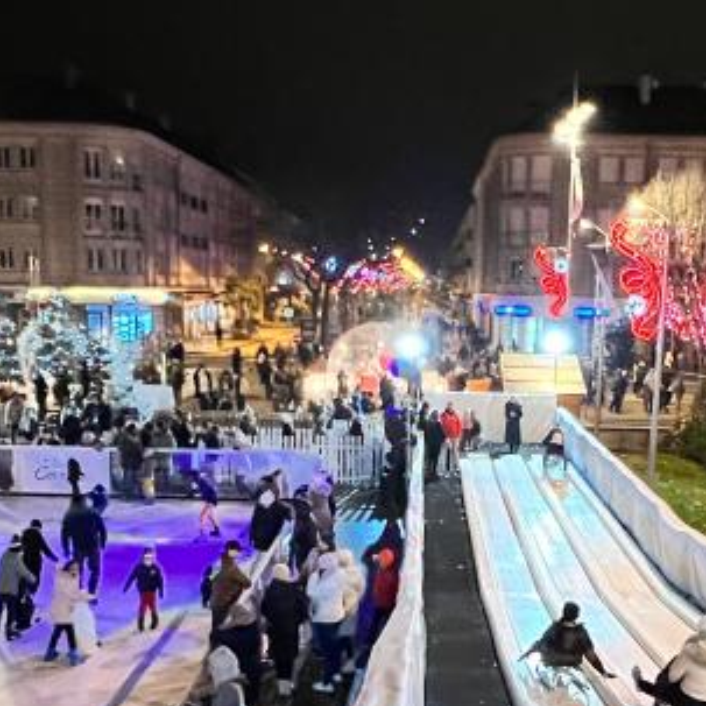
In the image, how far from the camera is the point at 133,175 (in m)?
62.1

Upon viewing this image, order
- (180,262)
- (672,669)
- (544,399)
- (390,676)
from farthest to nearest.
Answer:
(180,262) > (544,399) > (672,669) > (390,676)

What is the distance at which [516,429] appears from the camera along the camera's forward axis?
22.4 metres

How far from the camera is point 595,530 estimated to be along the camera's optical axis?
1565 centimetres

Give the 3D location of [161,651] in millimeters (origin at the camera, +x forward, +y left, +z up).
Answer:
(13399, 2415, -3777)

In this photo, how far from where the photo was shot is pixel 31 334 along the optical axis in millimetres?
28825

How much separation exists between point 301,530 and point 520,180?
48554 mm

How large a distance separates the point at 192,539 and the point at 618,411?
15.8m

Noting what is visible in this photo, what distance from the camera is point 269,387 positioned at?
32210mm

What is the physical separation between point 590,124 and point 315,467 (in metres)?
38.4

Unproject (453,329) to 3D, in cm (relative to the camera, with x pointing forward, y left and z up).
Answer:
(7391, -692, 150)

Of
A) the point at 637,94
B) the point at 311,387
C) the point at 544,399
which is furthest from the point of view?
the point at 637,94

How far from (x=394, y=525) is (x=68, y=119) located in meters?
52.5

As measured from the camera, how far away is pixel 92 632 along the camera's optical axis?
13237mm

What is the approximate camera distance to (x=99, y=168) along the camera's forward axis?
60956 millimetres

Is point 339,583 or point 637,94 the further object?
point 637,94

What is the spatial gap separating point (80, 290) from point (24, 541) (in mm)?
47692

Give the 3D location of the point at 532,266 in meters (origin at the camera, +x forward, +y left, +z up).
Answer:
(58.79, -9.81, 4.61)

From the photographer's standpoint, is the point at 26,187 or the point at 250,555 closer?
the point at 250,555

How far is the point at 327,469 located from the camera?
2259 centimetres

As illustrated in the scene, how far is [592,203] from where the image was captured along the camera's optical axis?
56384 millimetres

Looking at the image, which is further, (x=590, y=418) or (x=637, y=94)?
(x=637, y=94)

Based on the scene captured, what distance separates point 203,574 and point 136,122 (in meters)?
52.9
